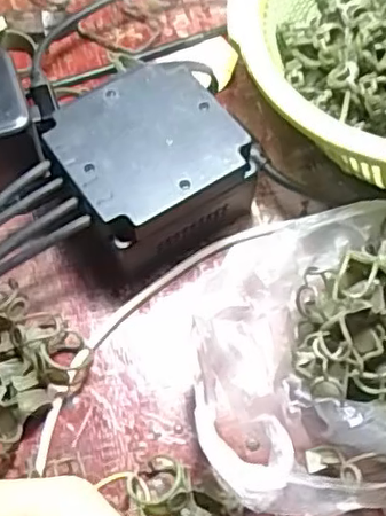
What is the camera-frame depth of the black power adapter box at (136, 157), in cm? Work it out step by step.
Edges: (105, 83), (199, 243)
Real size across the view ≈ 8.9 cm
Size in the image = sqrt((199 - 105)^2 + (243 - 83)^2) = 186 px
Focal length ≈ 710 px
Distance from the camera = focal length * real size / size in the image = 710 * 8.9 / 186 = 34.0 cm
